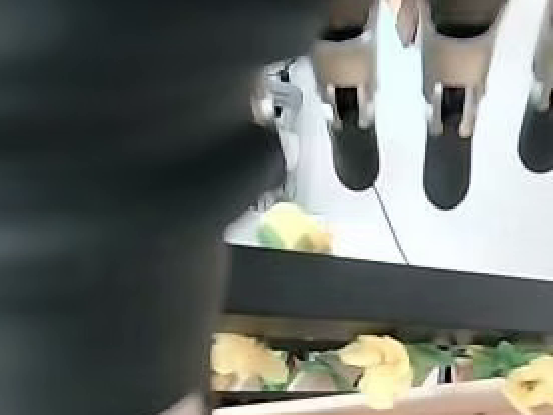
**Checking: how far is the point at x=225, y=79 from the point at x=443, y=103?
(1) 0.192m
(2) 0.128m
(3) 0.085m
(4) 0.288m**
2

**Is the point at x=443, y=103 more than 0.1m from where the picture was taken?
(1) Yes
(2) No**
1

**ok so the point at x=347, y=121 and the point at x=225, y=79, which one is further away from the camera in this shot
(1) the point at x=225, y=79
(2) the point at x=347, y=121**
2

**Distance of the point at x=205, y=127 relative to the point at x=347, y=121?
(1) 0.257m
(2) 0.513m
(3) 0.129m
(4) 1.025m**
3

